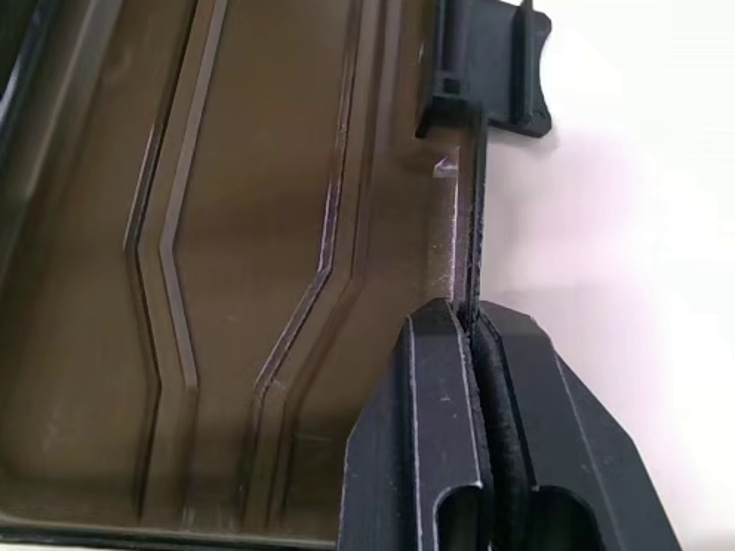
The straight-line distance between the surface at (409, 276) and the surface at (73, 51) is 0.081 m.
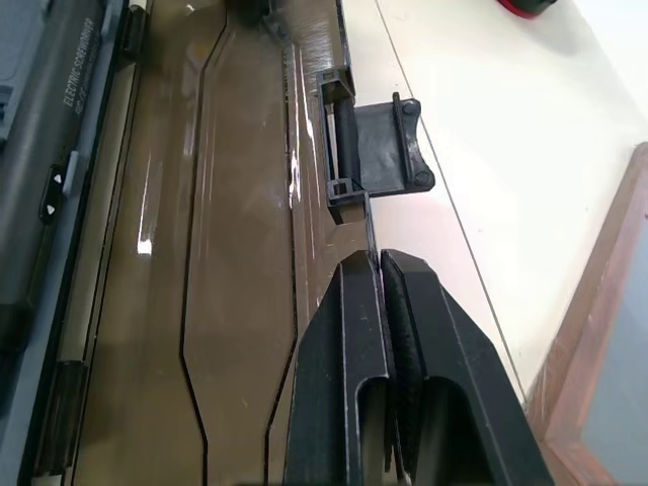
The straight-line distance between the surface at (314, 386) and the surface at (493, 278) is 0.211 m.
